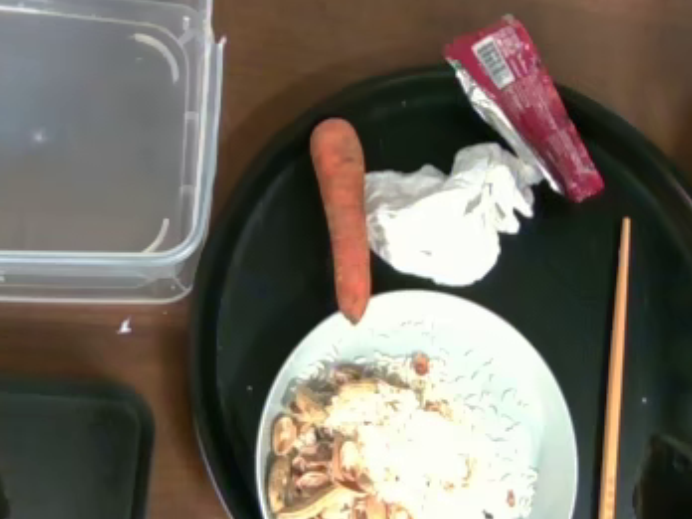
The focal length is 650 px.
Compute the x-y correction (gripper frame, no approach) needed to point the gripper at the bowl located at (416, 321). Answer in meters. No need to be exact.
The sideways and vertical offset from the gripper's axis to the bowl located at (416, 321) is 0.05 m right and 0.14 m down.

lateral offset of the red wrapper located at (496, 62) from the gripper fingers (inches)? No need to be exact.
For the red wrapper located at (496, 62): 4 in right.

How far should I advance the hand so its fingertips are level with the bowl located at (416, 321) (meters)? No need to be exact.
Approximately 0.26 m.

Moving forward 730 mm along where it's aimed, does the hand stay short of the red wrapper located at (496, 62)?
No

